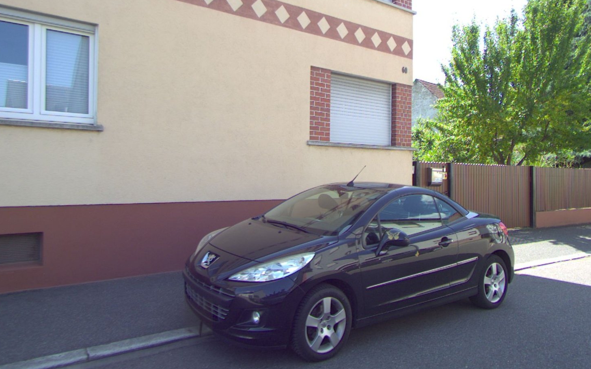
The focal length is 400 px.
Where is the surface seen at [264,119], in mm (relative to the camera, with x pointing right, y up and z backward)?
(-506, 1034, -6491)

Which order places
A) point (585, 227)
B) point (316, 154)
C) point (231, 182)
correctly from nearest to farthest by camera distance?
1. point (231, 182)
2. point (316, 154)
3. point (585, 227)

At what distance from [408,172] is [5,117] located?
7.20 metres

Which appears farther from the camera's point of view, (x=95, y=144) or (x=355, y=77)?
(x=355, y=77)

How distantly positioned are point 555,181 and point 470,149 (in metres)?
2.46

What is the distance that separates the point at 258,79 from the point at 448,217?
3504 mm

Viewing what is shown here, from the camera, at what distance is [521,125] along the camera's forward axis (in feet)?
43.0

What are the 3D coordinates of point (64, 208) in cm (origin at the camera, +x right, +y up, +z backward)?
(-286, -28, -475)

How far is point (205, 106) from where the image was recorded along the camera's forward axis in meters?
5.83

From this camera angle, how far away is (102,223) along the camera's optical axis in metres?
5.00

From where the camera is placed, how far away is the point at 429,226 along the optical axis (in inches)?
165

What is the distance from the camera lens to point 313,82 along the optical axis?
7087 millimetres

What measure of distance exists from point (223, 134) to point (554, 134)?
1063 centimetres

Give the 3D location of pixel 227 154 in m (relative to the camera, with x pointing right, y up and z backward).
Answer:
(-1.06, 0.44, -6.11)

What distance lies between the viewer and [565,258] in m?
7.67

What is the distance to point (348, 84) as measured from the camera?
7.82 metres

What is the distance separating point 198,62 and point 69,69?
173 cm

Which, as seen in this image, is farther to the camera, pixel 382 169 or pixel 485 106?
pixel 485 106

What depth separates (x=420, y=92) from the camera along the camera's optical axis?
3610 cm

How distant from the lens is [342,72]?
7.75m

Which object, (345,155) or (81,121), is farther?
(345,155)

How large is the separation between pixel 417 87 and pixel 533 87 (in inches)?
990

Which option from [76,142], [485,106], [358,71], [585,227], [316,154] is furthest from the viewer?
[485,106]
